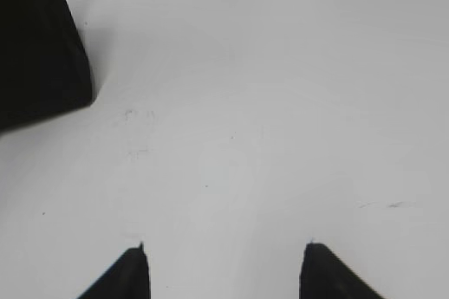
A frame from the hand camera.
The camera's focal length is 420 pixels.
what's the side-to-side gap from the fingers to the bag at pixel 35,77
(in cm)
18cm left
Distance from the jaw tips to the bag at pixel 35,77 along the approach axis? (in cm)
34cm
